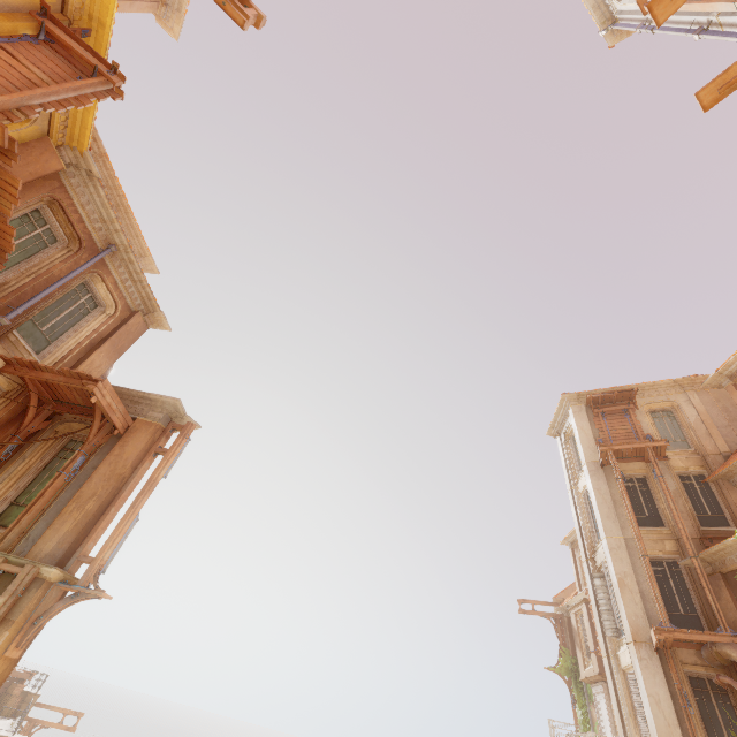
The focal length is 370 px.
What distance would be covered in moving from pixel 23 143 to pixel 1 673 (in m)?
11.3

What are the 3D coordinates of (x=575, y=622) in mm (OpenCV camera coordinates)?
(14321, 17593, 25531)

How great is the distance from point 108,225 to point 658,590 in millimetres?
22401

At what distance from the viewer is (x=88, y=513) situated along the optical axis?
8.57m

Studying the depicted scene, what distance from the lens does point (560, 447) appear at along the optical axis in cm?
2322

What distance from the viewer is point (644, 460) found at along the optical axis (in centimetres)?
1775

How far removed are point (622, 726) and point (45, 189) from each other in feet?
85.7

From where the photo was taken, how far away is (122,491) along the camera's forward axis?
9125 mm

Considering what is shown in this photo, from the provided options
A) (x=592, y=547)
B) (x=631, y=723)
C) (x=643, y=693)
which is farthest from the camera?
(x=592, y=547)

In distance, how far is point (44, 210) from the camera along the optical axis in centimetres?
1002

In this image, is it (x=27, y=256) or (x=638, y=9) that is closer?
(x=27, y=256)

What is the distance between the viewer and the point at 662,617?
503 inches

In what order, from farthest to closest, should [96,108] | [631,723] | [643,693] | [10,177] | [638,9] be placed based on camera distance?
[631,723] → [643,693] → [638,9] → [96,108] → [10,177]

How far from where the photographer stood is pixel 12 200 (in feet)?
22.0

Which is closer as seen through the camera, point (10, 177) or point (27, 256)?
point (10, 177)

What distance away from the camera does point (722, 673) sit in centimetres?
1249

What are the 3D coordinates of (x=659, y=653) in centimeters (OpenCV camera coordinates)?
(1046, 1025, 1326)

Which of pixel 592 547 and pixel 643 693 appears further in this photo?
pixel 592 547

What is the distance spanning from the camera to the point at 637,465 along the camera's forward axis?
59.7 ft

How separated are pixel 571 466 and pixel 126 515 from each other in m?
22.0

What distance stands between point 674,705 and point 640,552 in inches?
180

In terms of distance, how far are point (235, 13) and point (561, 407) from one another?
2320 centimetres

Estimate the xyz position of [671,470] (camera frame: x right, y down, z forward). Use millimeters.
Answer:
(14346, 4818, 17422)
